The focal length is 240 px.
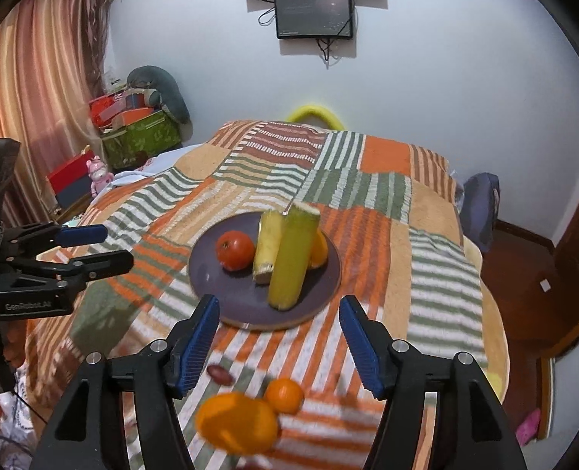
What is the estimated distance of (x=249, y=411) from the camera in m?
0.139

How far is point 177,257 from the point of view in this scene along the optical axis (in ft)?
1.009

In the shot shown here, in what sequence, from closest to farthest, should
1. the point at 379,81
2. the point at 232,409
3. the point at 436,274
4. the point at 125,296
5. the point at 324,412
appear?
the point at 232,409, the point at 324,412, the point at 125,296, the point at 436,274, the point at 379,81

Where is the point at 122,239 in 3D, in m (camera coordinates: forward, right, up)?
(0.327, -0.282, -0.006)

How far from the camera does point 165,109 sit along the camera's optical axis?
1.302 meters

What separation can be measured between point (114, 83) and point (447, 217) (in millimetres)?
2261

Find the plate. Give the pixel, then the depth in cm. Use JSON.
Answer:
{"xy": [208, 276], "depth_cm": 28.0}

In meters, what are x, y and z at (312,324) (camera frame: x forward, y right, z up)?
(0.242, 0.026, -0.097)

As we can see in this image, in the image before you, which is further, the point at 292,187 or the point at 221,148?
the point at 221,148

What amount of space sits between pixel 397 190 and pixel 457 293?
0.220m

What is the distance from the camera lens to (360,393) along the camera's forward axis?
188 millimetres

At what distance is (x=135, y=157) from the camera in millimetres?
1228

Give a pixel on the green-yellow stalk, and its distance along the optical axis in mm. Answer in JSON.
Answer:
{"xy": [292, 256], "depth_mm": 238}

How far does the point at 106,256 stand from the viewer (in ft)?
0.424

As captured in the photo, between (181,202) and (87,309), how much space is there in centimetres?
25.6

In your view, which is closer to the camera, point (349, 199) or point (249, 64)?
point (349, 199)

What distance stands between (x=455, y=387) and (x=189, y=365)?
9.1 centimetres

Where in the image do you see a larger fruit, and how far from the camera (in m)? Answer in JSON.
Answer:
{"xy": [237, 422], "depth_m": 0.129}

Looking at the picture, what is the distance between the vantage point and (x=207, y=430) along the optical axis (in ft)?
0.406

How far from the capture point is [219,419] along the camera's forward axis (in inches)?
5.10
